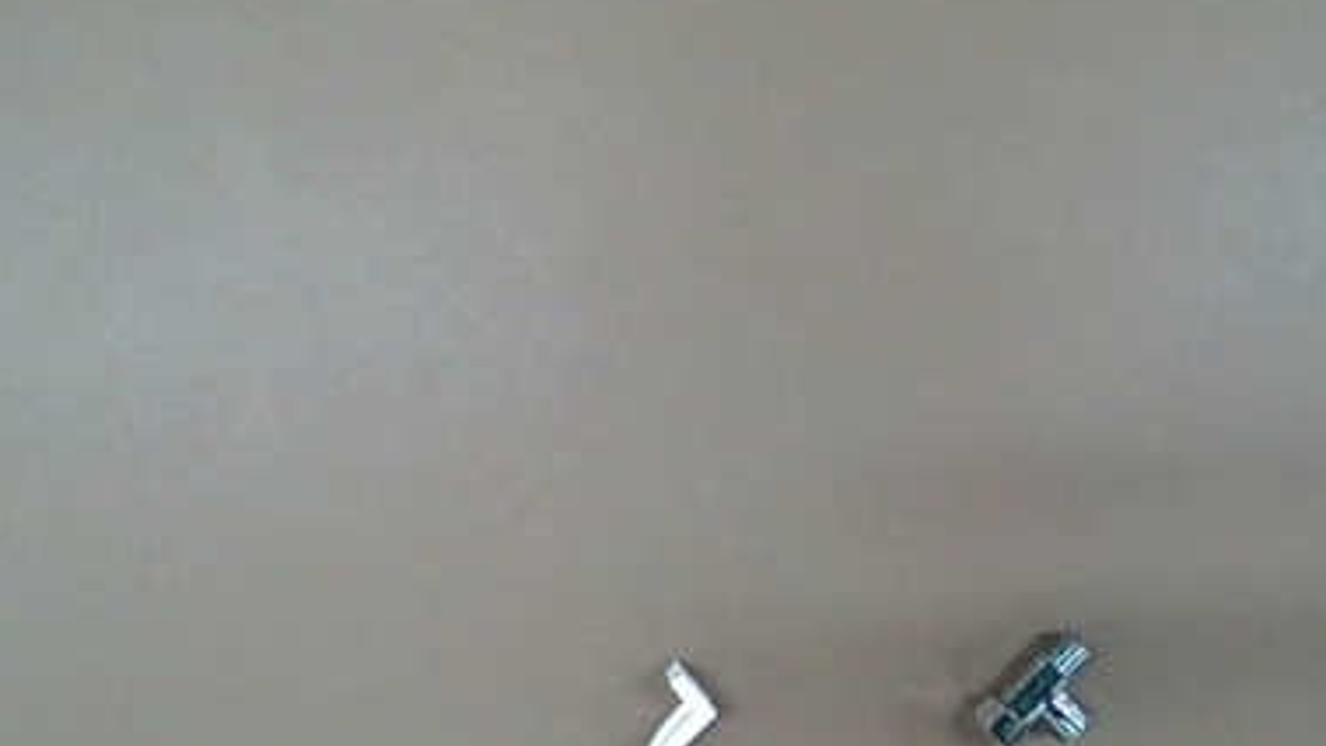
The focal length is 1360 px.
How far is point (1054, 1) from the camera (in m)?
0.618
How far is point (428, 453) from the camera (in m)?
0.624
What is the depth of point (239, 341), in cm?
61.7
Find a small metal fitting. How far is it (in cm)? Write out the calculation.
Pixel: (1037, 698)
Opposite edges: (1007, 744), (1093, 652)
Span in pixels = √((1093 - 1007)² + (744 - 652)²) = 126 px
True span ≈ 5.8 cm
Distance = focal length × true span / span in pixels = 1360 × 5.8 / 126 = 62.6 cm
